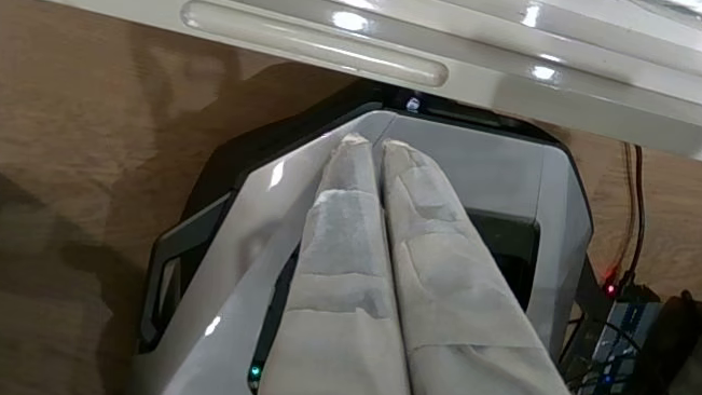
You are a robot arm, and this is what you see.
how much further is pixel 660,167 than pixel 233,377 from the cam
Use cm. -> 31.9 cm
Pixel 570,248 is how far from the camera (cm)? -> 85.5 cm
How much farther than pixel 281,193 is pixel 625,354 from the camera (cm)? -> 53.5 cm
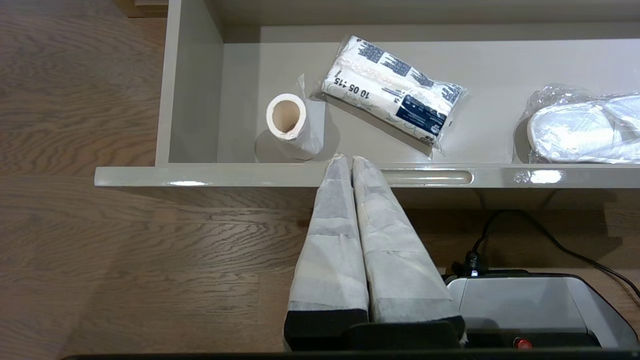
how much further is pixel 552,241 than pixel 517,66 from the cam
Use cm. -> 32.7 cm
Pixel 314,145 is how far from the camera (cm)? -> 49.2 cm
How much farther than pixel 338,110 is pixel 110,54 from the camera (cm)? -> 47.7 cm
